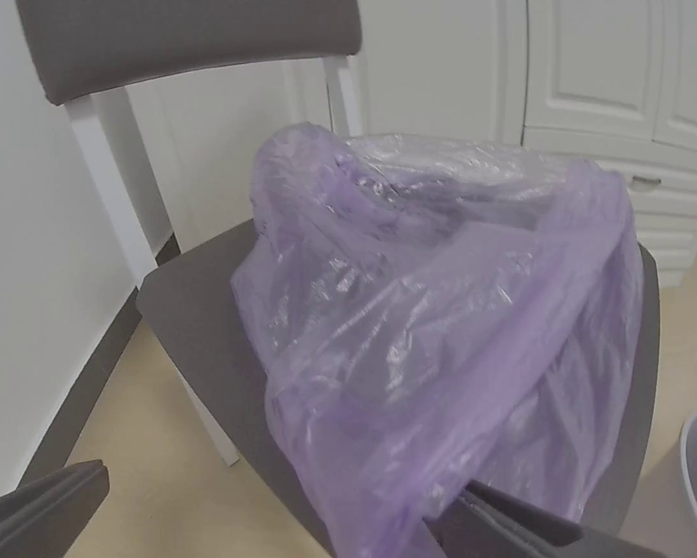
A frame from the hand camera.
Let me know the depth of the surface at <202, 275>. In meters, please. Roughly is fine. Around 0.26 m
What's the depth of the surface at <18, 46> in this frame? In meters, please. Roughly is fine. Around 0.40 m
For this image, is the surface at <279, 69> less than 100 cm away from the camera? Yes
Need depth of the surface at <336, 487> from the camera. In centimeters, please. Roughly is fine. Around 6 cm
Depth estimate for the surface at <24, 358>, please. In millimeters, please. Around 422 mm
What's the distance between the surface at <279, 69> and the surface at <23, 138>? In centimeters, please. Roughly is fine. Around 55 cm
